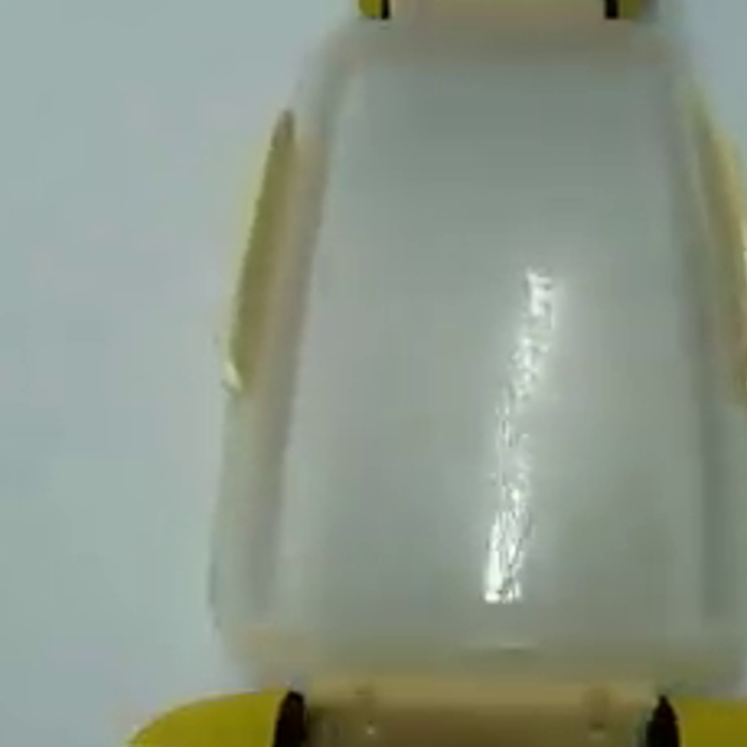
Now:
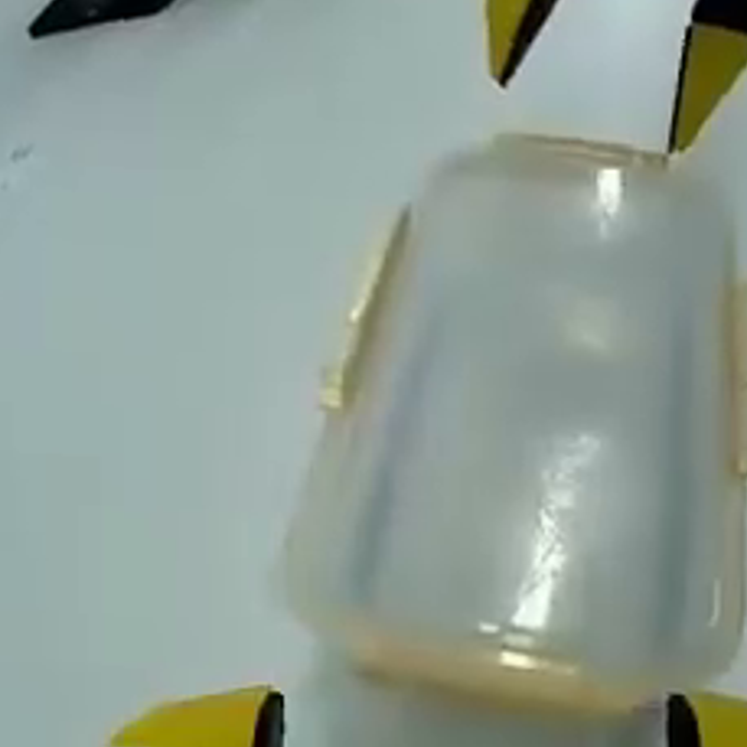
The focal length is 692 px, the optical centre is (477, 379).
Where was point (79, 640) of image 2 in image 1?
out of view
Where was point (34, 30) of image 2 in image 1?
out of view
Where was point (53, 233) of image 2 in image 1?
out of view
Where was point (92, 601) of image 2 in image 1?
out of view
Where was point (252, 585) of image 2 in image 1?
out of view
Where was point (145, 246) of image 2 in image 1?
out of view
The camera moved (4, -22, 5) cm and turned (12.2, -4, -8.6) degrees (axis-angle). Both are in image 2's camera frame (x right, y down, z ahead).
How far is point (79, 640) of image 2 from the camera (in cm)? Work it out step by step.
Same point in image 1: out of view, so can't triangulate
Depth ≈ 20.3 cm
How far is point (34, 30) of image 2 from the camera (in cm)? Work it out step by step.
Same point in image 1: out of view, so can't triangulate
Depth ≈ 49.6 cm
